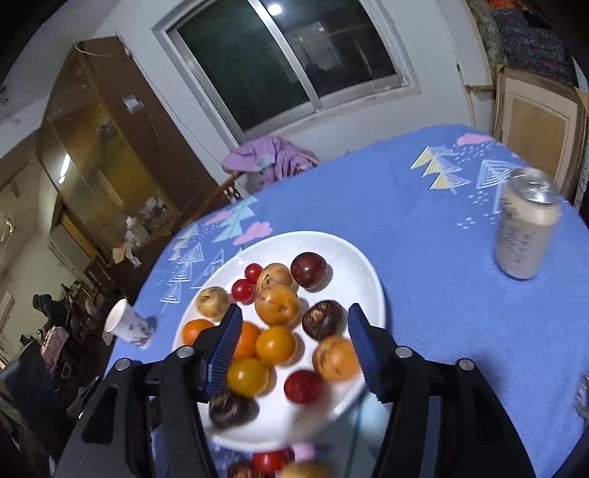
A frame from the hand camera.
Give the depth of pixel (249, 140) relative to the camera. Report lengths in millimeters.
1339
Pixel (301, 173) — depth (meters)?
0.484
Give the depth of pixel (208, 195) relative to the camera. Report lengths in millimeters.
1321
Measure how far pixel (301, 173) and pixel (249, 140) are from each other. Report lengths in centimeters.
106.4
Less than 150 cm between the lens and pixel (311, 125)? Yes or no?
Yes.
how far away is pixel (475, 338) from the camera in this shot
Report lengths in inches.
5.3
